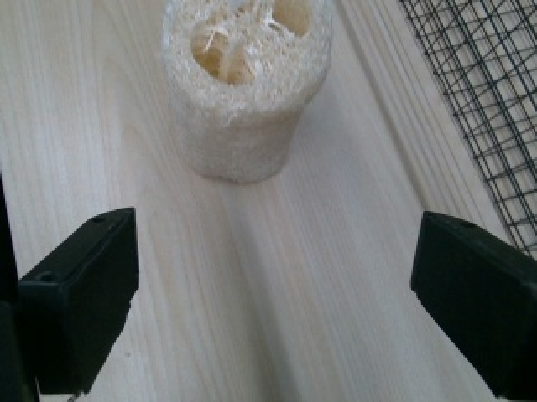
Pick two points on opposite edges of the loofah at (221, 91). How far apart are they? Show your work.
True size ≈ 5.0 cm
Endpoints: (170, 91), (316, 91)
Size in pixels = 316 − 170 = 146 px
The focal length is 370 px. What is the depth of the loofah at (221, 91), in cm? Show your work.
Depth = focal length × true size / size in pixels = 370 × 5.0 / 146 = 12.7 cm
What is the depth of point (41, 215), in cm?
18.3
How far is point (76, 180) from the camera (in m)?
0.188
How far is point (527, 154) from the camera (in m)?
0.199
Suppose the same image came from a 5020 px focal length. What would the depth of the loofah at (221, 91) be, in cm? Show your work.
Depth = focal length × true size / size in pixels = 5020 × 5.0 / 146 = 171.9 cm
